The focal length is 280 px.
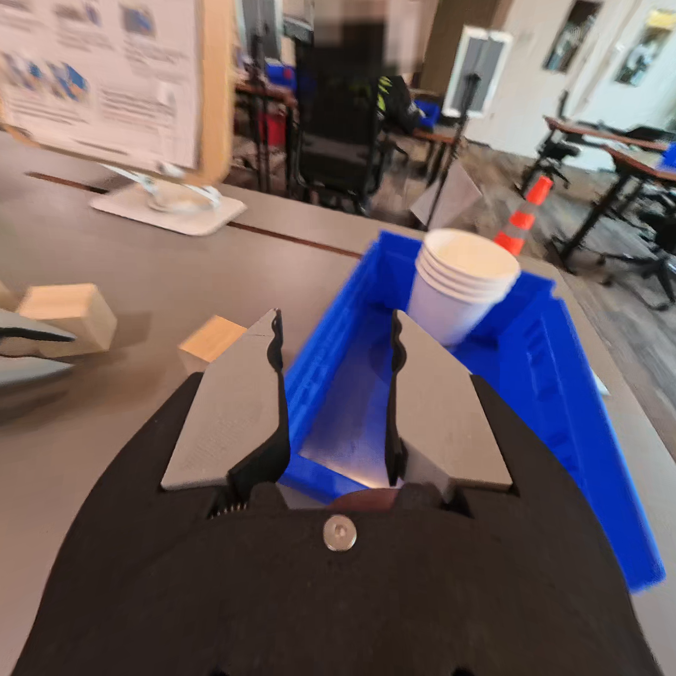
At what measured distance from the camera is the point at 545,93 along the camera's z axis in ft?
15.891

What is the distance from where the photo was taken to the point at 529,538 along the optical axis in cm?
5.3

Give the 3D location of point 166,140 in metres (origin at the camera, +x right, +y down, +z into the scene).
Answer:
(-0.225, -0.258, 0.371)

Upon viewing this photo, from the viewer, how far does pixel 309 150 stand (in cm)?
168.9

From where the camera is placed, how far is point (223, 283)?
15.93 inches

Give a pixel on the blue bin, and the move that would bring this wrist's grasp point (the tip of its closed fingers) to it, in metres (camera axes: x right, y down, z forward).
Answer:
[548,384], offset (0.197, 0.057, 0.111)

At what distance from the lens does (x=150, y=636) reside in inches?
1.53

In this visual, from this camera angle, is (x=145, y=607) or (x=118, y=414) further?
(x=118, y=414)

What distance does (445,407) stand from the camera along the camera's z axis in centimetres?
8.0

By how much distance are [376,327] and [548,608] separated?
1.130ft

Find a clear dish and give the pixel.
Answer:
[171, 205]

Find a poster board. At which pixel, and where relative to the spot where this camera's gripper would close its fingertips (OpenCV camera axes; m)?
(102, 80), offset (-0.296, -0.309, 0.204)

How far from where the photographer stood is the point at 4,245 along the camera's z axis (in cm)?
39.6

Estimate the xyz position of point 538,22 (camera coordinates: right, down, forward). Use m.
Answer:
(3.067, -4.823, 4.339)

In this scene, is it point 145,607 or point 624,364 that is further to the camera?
point 624,364

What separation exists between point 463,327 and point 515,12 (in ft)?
22.561

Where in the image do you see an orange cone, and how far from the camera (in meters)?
(526, 216), 1.495 meters

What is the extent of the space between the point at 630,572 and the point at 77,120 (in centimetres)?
68.8

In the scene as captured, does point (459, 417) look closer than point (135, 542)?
No

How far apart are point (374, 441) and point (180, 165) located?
1.387 ft

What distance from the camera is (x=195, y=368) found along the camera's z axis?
0.269 meters
